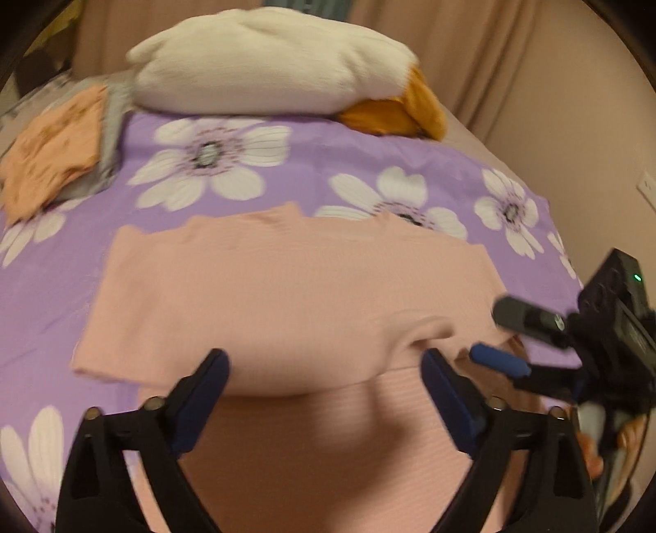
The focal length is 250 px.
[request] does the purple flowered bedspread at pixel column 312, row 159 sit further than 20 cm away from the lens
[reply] yep
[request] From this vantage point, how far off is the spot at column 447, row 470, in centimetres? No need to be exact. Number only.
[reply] 13
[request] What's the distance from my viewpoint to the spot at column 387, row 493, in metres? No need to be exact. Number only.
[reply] 0.12
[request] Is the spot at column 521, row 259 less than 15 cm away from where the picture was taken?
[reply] nope
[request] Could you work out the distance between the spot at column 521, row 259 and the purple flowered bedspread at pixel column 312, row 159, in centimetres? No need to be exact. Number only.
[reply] 40
